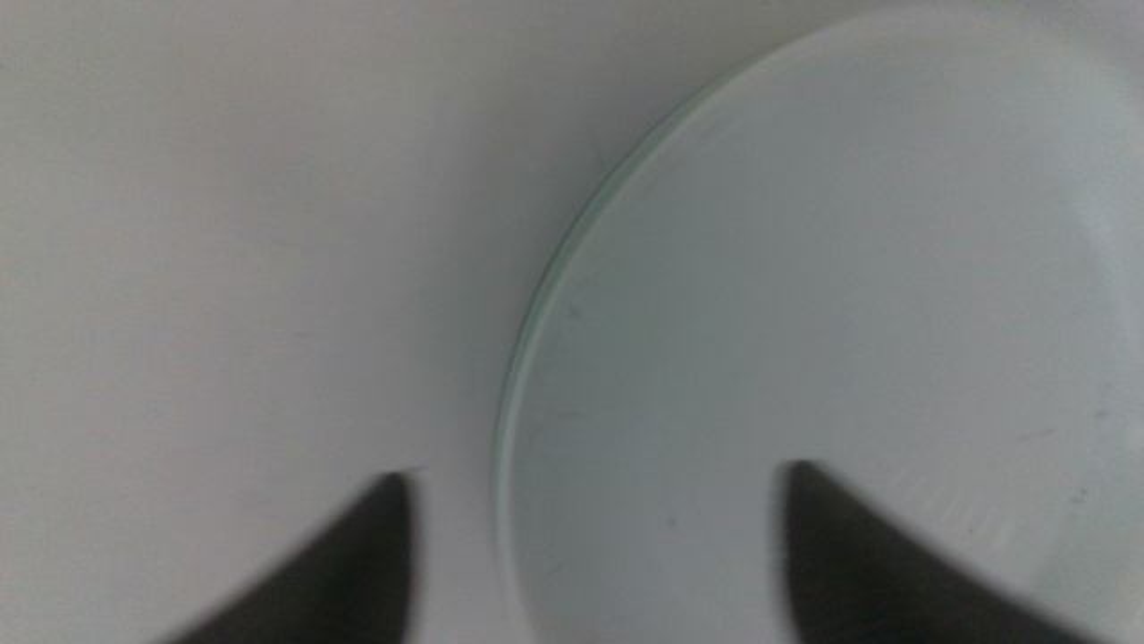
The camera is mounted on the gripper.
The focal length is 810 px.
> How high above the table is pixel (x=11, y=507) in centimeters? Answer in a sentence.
Its height is 0.0 cm.
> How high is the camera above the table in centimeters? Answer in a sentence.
The camera is at 16.4 cm.
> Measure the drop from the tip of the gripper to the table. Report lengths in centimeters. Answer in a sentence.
The tips are 6.0 cm up.
